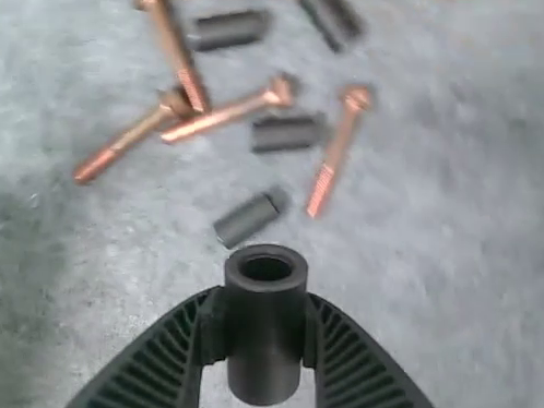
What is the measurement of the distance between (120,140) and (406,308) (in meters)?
0.186

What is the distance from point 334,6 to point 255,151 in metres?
0.087

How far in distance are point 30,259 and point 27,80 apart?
0.330 feet

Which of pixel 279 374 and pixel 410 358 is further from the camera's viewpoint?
pixel 410 358

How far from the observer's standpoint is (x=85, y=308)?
11.20 inches

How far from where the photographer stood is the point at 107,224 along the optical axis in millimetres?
284

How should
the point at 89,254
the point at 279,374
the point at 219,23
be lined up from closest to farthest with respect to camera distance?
the point at 279,374
the point at 219,23
the point at 89,254

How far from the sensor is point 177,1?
0.280 metres

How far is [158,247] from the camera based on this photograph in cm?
28.2

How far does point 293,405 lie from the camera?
27.9 cm

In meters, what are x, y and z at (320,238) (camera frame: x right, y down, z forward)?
(0.028, 0.019, 0.277)

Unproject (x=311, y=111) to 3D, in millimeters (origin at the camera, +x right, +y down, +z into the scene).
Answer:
(22, -51, 276)

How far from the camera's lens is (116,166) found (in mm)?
283

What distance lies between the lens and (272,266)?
12.7cm

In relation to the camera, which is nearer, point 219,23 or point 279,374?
point 279,374

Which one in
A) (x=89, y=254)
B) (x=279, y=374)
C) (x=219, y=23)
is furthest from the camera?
(x=89, y=254)

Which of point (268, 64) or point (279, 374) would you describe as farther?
point (268, 64)

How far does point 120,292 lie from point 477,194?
20.9 cm

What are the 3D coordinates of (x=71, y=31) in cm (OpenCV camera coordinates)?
(-11.1, -9.6, 28.4)

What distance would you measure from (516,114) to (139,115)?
0.209 meters

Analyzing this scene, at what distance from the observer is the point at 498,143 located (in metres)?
0.270

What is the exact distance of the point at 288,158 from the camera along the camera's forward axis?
0.277 metres

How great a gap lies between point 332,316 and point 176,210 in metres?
0.181
